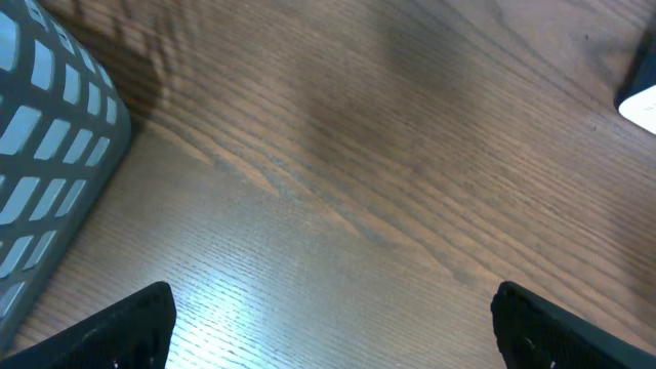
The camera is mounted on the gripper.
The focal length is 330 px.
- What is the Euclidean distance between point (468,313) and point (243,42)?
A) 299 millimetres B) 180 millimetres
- A
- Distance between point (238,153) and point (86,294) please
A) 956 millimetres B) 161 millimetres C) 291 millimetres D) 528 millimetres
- B
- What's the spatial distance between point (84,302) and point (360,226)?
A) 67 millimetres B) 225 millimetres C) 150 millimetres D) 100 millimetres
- B
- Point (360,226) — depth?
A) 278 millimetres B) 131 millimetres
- A
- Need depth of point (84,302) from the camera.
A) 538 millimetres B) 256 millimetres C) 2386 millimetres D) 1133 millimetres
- B
